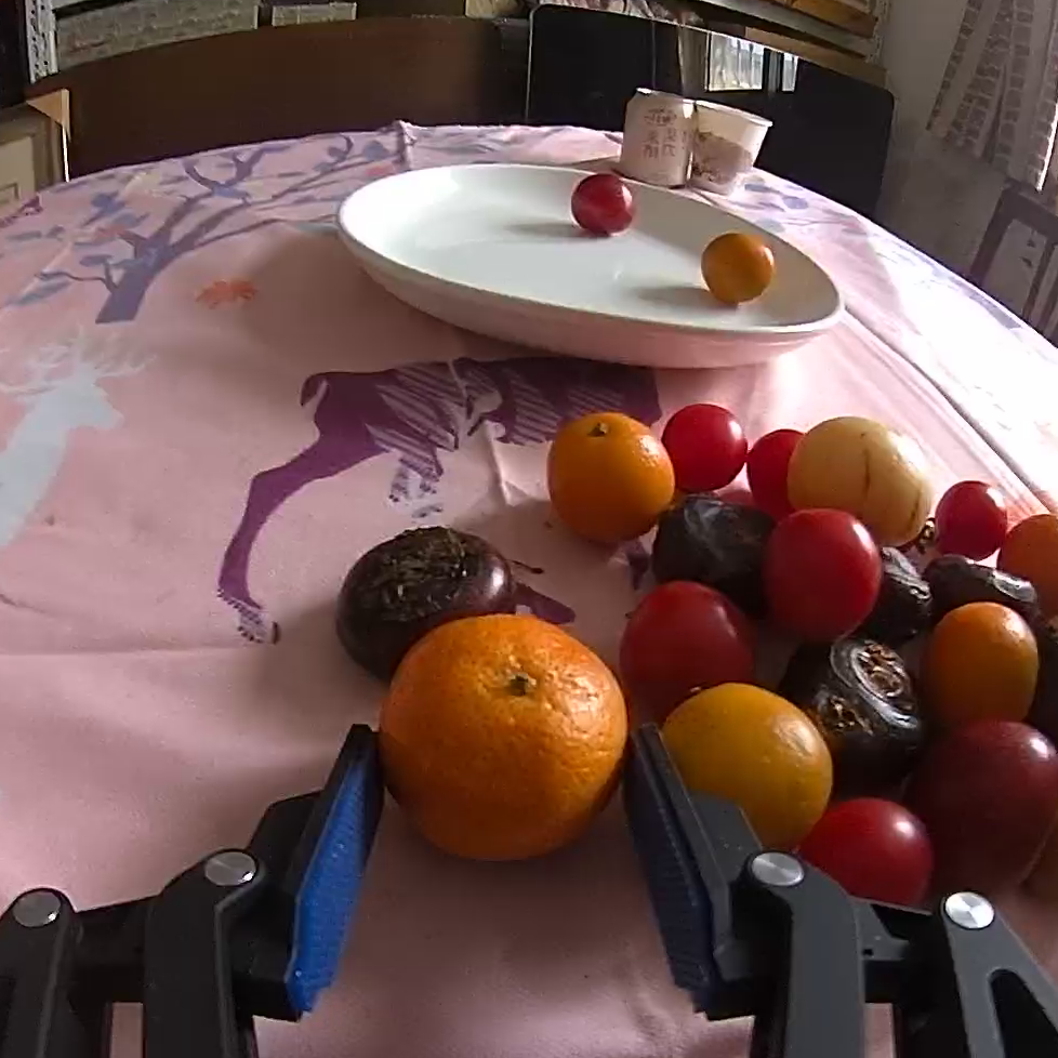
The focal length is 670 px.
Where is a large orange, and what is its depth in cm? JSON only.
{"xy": [504, 732], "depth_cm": 10.4}
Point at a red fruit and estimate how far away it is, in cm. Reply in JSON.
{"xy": [604, 202], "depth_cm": 34.1}
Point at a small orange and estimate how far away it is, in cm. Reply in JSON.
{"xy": [739, 266], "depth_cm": 29.5}
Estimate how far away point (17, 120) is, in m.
0.722
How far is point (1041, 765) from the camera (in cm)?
10.3
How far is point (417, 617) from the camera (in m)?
0.143
